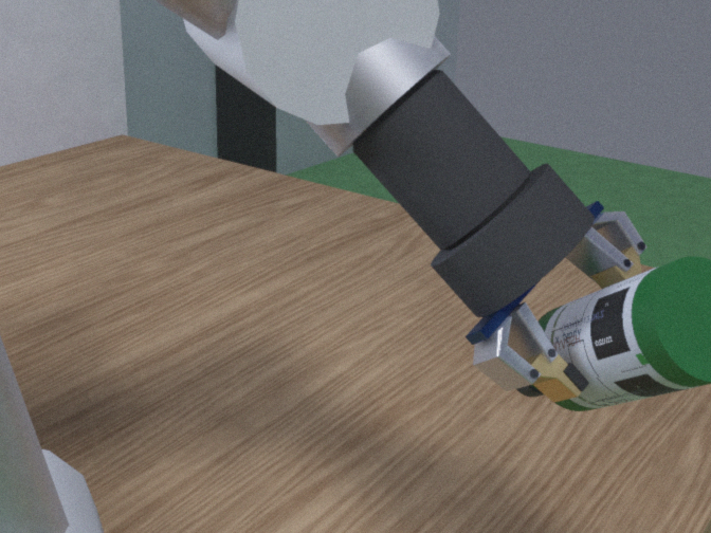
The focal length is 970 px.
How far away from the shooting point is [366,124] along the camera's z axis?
45.7cm

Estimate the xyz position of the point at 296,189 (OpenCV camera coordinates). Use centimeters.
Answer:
(-8.8, -11.5, 145.0)

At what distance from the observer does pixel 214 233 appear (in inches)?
50.14

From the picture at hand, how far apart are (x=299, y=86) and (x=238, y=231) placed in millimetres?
850

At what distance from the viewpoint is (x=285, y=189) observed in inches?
57.03

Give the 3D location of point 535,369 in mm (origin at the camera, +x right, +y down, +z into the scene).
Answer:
(87, 50, 464)

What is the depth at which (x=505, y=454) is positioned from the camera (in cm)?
81.7

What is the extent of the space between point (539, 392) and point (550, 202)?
135mm

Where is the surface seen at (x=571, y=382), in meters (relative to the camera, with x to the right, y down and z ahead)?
(0.106, 0.057, 0.474)

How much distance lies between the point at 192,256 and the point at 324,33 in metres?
0.79

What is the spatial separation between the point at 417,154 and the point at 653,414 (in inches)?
20.56

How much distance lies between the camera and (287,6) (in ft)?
1.40

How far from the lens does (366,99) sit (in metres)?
0.45

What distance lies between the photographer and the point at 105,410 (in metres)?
0.86

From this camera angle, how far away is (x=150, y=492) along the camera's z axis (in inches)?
29.72

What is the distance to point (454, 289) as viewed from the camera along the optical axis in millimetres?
489
